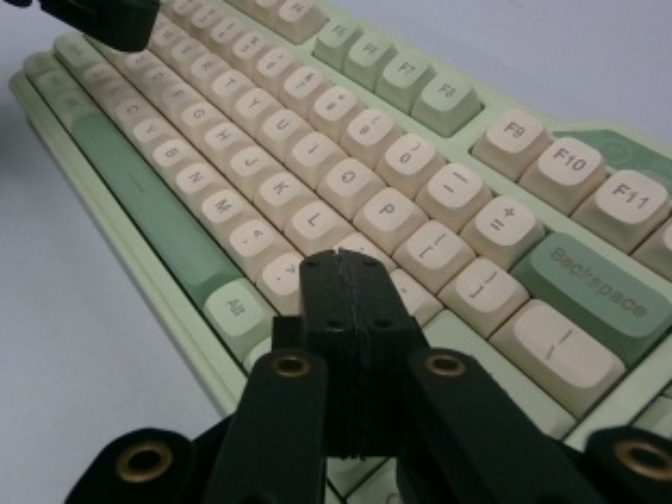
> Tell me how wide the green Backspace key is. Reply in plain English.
That'd be about 18mm.
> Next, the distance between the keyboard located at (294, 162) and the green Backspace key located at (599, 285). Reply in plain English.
Close to 103mm.
